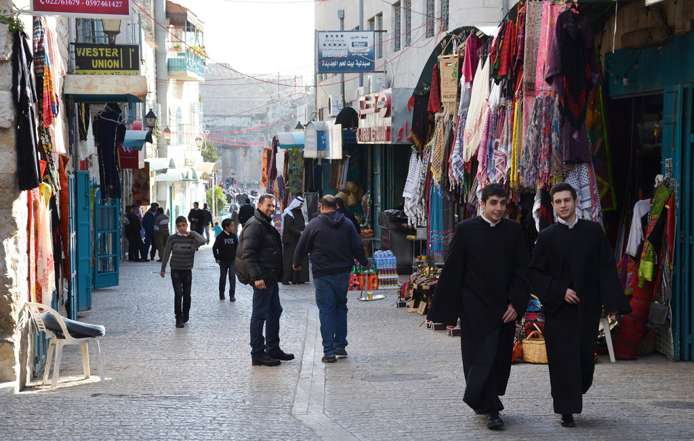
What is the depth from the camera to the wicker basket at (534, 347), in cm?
925.8
